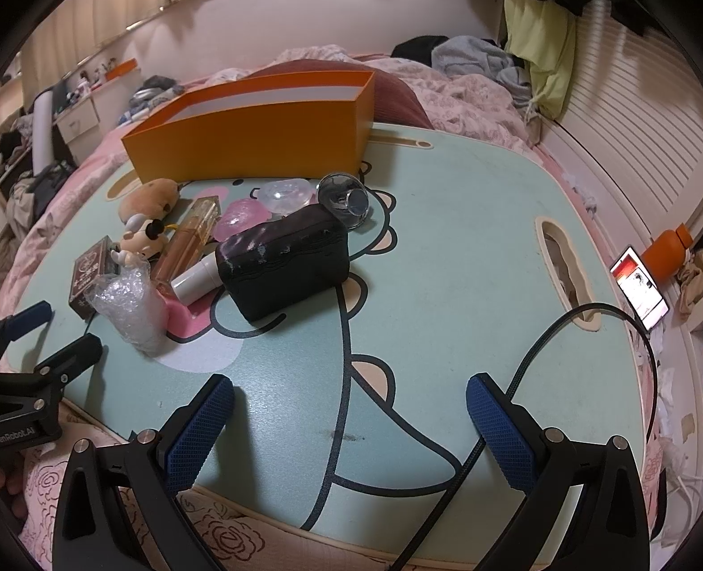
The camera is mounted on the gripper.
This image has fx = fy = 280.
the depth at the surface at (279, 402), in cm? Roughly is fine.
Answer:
11
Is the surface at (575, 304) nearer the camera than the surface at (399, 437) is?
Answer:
nope
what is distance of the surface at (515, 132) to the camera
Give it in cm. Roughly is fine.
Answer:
56
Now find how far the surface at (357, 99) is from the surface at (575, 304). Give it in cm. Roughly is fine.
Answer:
20
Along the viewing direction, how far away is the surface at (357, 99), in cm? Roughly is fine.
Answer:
15
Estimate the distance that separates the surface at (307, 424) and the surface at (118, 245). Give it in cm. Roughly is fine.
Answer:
17
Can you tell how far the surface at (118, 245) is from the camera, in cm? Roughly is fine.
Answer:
14
